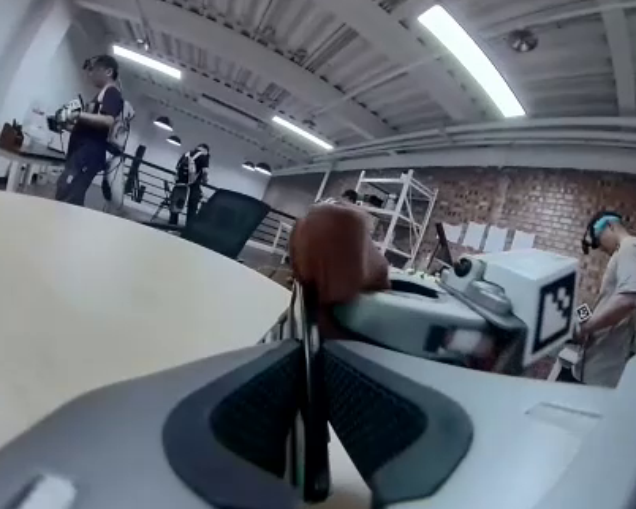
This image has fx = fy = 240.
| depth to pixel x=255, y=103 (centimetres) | 414.8 |
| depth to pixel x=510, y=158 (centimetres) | 227.7 |
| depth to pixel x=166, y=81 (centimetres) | 360.8 |
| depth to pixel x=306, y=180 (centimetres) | 486.0 |
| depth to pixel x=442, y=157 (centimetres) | 309.6 |
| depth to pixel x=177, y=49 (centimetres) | 284.2 |
